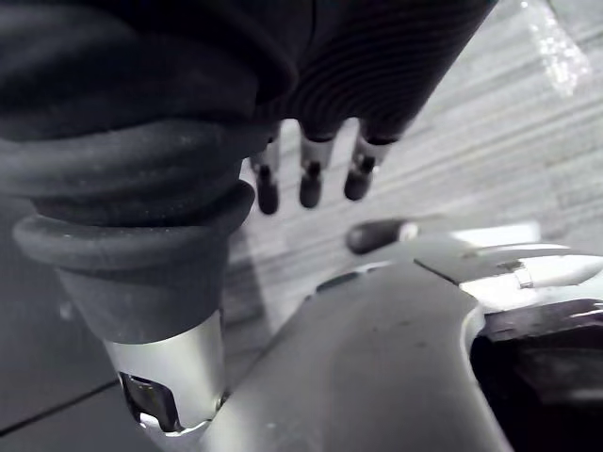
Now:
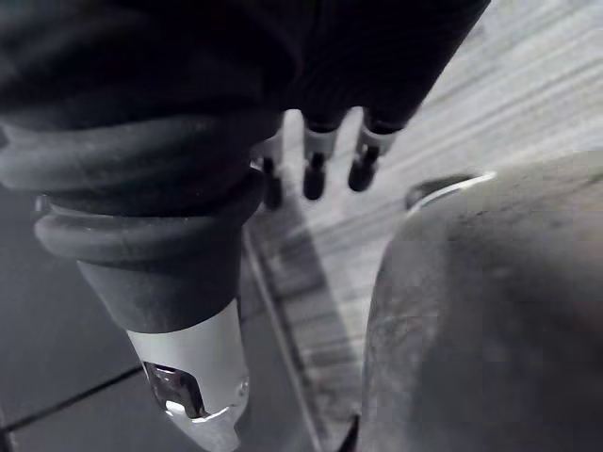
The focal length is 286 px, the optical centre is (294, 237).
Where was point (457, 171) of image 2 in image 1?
[392, 216]
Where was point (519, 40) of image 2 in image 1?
[450, 107]
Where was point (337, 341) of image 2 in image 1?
hidden
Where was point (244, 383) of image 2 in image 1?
on the gripper
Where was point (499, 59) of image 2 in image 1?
[433, 122]
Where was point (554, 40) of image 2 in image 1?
[479, 111]
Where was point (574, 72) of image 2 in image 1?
[493, 141]
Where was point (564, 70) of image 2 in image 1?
[485, 138]
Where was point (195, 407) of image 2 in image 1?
on the gripper
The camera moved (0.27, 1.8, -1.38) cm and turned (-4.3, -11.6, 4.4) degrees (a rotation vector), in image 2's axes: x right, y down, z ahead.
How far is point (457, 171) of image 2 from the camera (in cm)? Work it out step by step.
In image 1: (392, 216)
Lens distortion: small
Corrected for the turn = (392, 216) rotated by (4.3, 11.6, -4.4) degrees = (461, 180)
Shift in y = 180 - 171 = 9 px, too small to triangulate
Depth by eye ≈ 52.7 cm
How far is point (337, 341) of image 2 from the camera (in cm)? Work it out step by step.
In image 1: hidden, so can't triangulate
Depth by eye ≈ 68.1 cm
